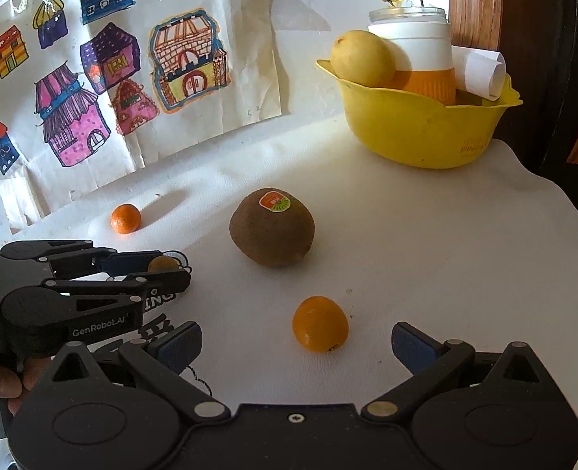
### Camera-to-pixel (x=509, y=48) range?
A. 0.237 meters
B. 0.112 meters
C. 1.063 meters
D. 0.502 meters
A

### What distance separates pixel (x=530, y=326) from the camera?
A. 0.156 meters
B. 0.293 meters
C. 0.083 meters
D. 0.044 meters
A

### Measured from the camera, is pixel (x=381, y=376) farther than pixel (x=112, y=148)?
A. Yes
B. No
B

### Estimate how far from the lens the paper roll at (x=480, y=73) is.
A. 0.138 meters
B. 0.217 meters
B

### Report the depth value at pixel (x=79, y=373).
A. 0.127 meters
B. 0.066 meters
B

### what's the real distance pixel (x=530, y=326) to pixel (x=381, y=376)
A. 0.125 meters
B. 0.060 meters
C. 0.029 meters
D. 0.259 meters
A

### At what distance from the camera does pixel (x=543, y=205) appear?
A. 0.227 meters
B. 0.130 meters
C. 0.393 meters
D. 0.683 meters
A

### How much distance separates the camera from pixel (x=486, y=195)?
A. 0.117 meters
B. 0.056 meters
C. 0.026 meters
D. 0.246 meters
D

